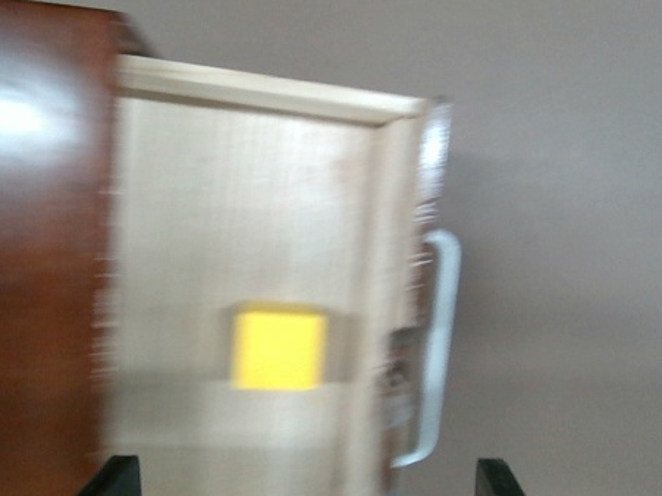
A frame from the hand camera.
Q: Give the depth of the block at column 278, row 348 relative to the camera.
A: ~357 millimeters.
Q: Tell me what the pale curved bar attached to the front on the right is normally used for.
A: Pulling something open or closed
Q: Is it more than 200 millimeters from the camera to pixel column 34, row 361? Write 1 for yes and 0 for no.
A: 1
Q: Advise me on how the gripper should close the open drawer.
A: Push its front steadily back toward the cabinet, keeping the gripper clear of the closing gap.
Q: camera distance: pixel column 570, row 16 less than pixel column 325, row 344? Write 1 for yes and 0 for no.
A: 0
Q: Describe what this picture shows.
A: A slightly blurry view from a gripper shows a yellow block inside an open, light wooden drawer with a pale handle, next to a reddish-brown wooden surface and above a plain greyish background.
